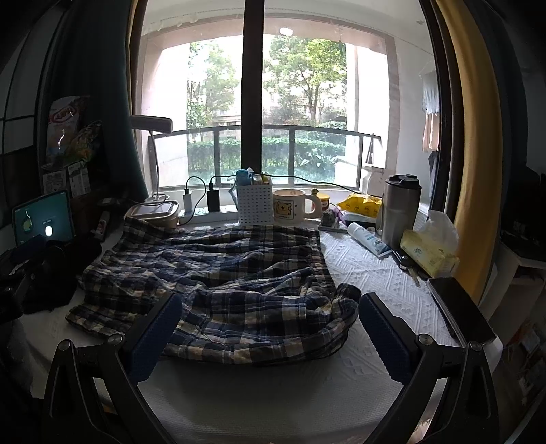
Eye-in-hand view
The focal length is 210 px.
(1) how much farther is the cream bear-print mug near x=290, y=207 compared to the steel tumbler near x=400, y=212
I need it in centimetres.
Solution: 19.0 centimetres.
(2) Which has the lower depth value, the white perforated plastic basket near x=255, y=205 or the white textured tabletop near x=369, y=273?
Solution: The white textured tabletop.
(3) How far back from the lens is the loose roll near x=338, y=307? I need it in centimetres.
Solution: 21.9 centimetres.
